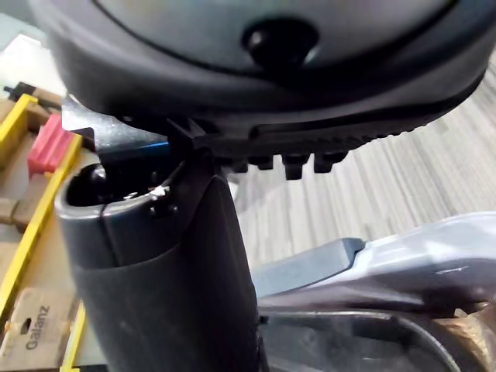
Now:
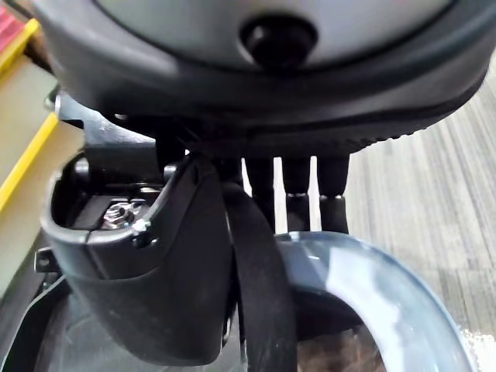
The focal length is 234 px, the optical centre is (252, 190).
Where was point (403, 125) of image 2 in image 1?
on the gripper
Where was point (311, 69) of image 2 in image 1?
on the gripper
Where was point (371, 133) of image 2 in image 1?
on the gripper
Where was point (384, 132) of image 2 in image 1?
on the gripper
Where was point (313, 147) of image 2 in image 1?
on the gripper
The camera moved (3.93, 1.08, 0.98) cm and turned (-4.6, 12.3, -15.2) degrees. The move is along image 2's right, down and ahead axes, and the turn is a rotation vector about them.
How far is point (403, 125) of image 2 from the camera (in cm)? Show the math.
Same point in image 1: it moves with the camera, so can't triangulate
Depth ≈ 6.1 cm
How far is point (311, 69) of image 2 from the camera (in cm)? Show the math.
Same point in image 1: it moves with the camera, so can't triangulate
Depth ≈ 4.5 cm
